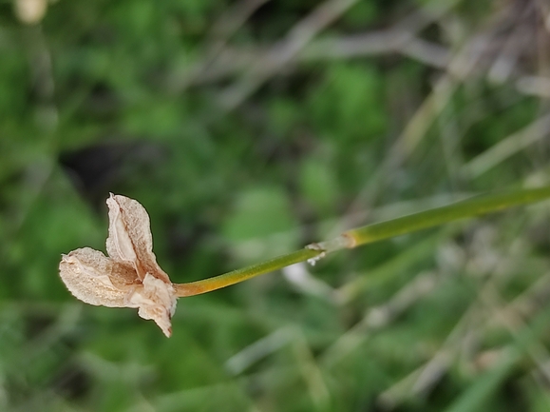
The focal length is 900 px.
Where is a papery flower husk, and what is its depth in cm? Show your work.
Pixel: (123, 268)
Endpoints: (106, 202), (167, 335)
Span in the image = sqrt((167 - 106)^2 + (335 - 202)^2) = 146 px
Real span ≈ 1.2 cm
Depth = focal length * real span / span in the image = 900 * 1.2 / 146 = 7.4 cm
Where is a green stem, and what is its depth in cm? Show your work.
Pixel: (244, 273)
Endpoints: (178, 292), (320, 250)
Span in the image = sqrt((320 - 178)^2 + (292 - 250)^2) = 148 px
Real span ≈ 1.3 cm
Depth = focal length * real span / span in the image = 900 * 1.3 / 148 = 7.9 cm
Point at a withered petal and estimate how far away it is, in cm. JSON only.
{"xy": [132, 237], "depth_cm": 7.4}
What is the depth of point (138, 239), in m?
0.074
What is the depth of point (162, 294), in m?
0.072
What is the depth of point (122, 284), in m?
0.074
